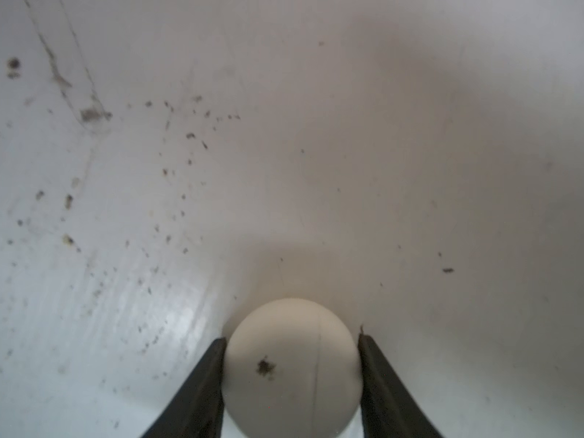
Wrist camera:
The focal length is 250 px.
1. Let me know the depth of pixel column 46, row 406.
Approximately 9.5 cm
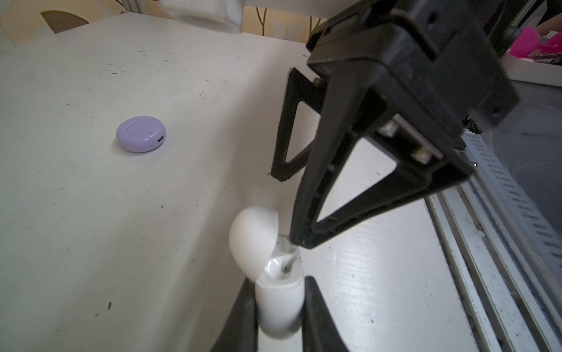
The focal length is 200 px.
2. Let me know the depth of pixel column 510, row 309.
Approximately 16.0 cm
